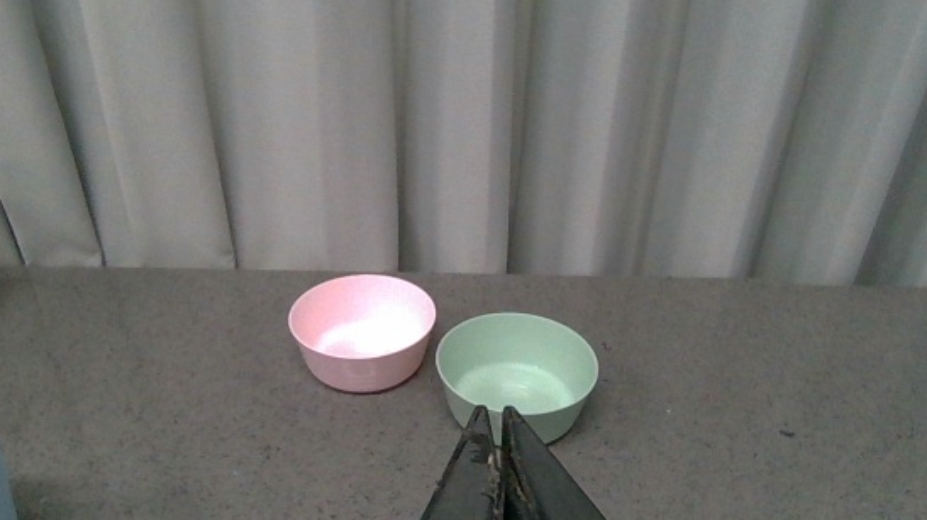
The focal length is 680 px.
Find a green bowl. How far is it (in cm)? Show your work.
Pixel: (519, 371)
Edge pixels: (439, 377), (599, 377)
Size in the image = 599 - 439 = 160 px
True size ≈ 11.8 cm
Depth = focal length · true size / size in the image = 680 · 11.8 / 160 = 50.2 cm
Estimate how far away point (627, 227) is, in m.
0.72
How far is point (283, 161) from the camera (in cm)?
65.5
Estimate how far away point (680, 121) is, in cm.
66.7
